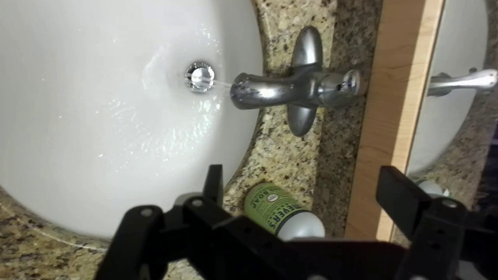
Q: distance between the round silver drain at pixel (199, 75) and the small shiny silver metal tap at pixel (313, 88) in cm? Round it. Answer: about 23 cm
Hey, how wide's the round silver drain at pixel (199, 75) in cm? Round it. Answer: about 5 cm
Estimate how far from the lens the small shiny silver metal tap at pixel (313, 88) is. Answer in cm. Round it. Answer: about 37 cm
